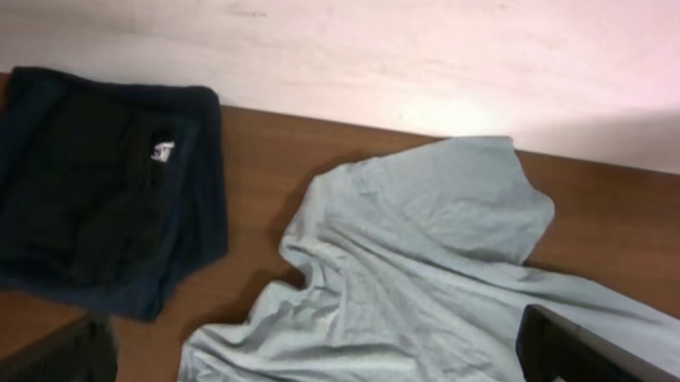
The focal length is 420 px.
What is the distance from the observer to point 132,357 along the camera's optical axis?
0.412 metres

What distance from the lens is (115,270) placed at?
39.2cm

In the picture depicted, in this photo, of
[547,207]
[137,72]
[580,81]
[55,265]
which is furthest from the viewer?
[547,207]

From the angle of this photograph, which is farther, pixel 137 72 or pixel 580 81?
pixel 137 72

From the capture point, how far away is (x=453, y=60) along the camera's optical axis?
0.413 meters

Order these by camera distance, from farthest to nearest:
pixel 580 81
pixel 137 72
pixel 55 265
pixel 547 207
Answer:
pixel 547 207
pixel 137 72
pixel 580 81
pixel 55 265

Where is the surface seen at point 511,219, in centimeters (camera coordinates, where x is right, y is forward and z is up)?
(21.5, 53.0, -3.5)

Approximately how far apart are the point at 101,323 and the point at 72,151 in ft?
1.326

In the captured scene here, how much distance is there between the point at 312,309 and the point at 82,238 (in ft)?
0.799

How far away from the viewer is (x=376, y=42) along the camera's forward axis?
15.64 inches

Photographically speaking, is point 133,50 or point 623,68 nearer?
point 623,68

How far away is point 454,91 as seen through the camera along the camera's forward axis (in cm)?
46.1

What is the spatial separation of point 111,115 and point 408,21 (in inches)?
12.71

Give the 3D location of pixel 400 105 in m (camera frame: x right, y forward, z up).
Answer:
(0.072, 0.496, 0.102)

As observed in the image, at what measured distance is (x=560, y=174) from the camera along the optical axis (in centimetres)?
56.5

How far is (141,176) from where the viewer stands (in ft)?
1.377

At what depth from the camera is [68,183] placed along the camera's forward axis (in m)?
0.405

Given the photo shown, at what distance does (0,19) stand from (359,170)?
16.45 inches

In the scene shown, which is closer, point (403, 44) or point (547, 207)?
point (403, 44)

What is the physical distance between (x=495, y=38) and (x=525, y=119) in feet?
0.507

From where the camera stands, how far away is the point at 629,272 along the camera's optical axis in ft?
1.738

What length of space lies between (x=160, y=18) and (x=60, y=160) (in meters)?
0.179

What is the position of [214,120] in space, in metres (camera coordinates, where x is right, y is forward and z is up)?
(-0.151, 0.489, 0.084)
